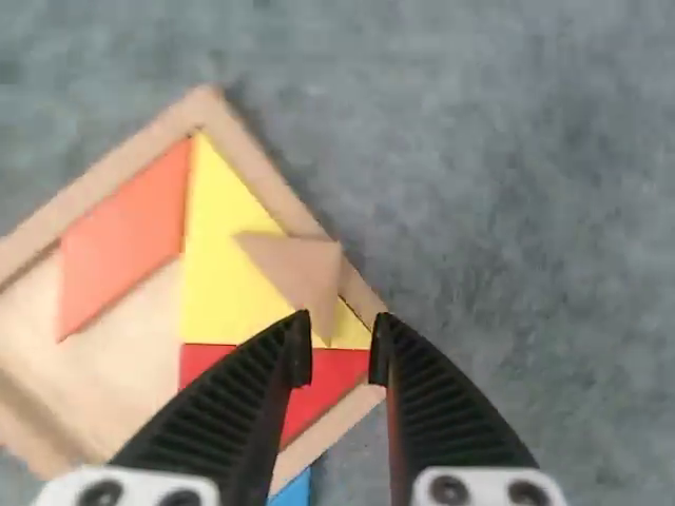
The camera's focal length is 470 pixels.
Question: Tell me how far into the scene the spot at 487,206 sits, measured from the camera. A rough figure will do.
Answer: It's about 19 centimeters away.

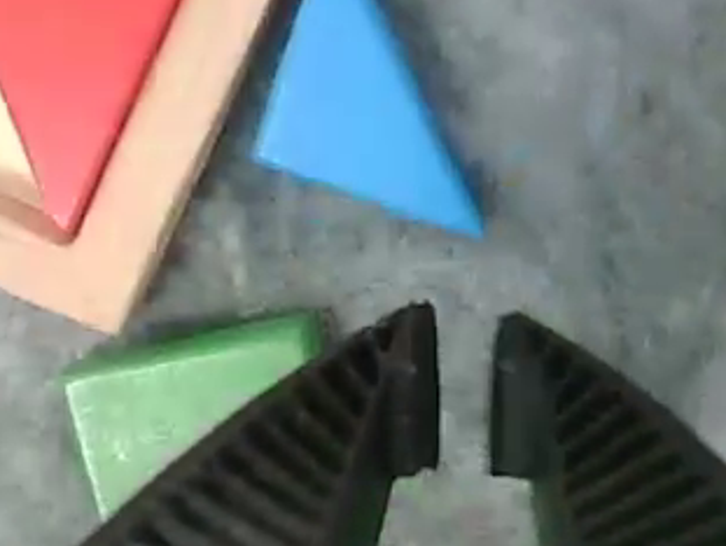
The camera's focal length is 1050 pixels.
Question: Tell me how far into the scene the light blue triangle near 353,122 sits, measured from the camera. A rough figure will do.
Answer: It's about 15 centimeters away.

